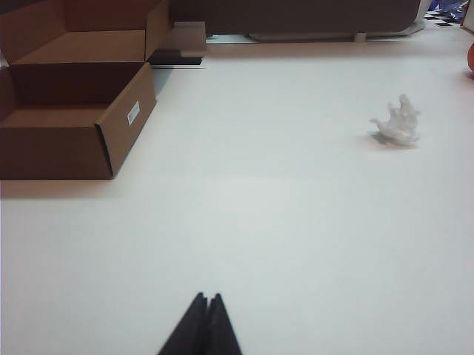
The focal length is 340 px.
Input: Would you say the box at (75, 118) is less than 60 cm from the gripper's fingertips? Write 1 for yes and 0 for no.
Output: 1
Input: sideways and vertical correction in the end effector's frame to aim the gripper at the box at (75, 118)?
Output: left by 22.1 cm and down by 8.9 cm
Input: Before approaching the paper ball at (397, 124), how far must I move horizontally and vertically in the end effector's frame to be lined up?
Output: right by 18.2 cm and down by 7.1 cm
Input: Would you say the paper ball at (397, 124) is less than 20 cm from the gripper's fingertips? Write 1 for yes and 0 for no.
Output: 0
